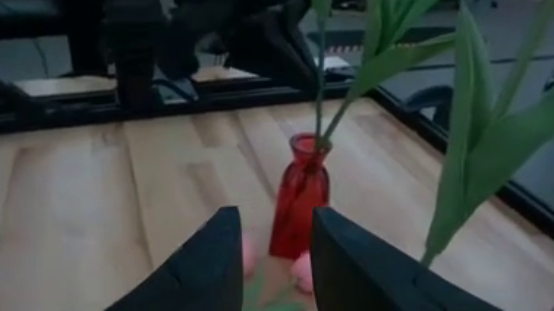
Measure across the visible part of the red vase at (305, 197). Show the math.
Real size ≈ 4.3 cm
Opposite edges: (279, 191), (328, 203)
Size in pixels = √((328 − 279)² + (203 − 191)²) = 50 px
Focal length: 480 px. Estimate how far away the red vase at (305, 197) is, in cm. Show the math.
Distance from the camera = focal length × real size / size in pixels = 480 × 4.3 / 50 = 41.3 cm
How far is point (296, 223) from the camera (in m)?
0.42
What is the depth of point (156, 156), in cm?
57.6
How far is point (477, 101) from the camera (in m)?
0.19
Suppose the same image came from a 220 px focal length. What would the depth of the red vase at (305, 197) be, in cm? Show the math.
Distance from the camera = focal length × real size / size in pixels = 220 × 4.3 / 50 = 18.9 cm
